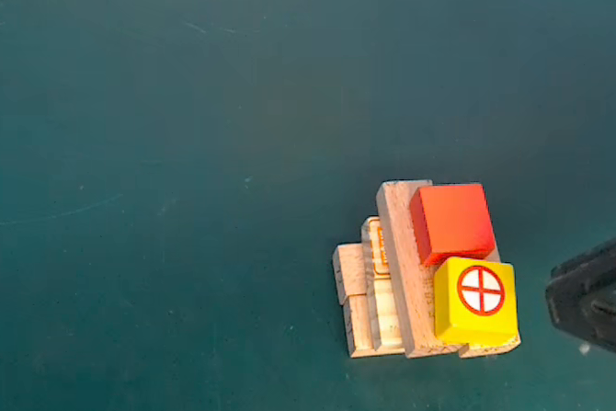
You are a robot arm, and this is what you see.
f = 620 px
### From this view, does the yellow cube @ (472, 286) appear narrower than 5 cm?
a) Yes b) No
a

### The red cube @ (453, 225) narrower than 2 cm?
a) Yes b) No
b

### Considering the location of the red cube @ (453, 225), what displacement along the camera's left/right, up/down and forward/back would the yellow cube @ (472, 286) need to reach it?
a) left 0.6 cm; down 2.3 cm; forward 1.2 cm b) left 0.6 cm; up 2.3 cm; forward 1.2 cm
b

